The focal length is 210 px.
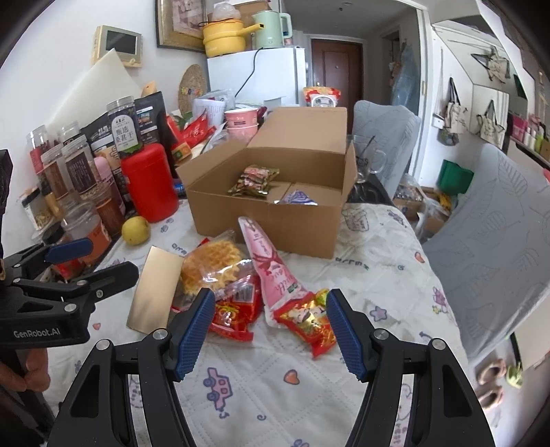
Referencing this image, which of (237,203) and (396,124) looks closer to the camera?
(237,203)

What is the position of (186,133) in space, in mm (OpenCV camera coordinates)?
(-268, -320, 577)

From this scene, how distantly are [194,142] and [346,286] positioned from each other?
1.758 feet

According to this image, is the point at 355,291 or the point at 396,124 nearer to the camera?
the point at 355,291

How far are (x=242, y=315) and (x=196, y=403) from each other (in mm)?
112

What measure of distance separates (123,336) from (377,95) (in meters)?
3.573

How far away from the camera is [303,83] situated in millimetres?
855

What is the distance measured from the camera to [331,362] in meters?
0.181

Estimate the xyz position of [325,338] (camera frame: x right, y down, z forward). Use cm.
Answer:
(5.2, 9.9, 18.2)

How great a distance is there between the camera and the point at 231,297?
23.2 cm

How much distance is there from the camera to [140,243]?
0.342 meters

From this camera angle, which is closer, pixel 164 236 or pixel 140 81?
pixel 164 236

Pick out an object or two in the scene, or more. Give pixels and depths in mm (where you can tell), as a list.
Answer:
- carton [275, 220]: 276 mm
- pink pouch [272, 272]: 236 mm
- chair [488, 248]
- tablecloth [385, 275]: 255 mm
- small red packet [309, 323]: 192 mm

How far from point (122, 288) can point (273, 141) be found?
45.3 centimetres

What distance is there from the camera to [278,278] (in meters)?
0.234

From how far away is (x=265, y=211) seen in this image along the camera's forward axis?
0.270m

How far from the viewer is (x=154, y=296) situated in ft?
0.627

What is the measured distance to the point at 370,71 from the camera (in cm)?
236.9
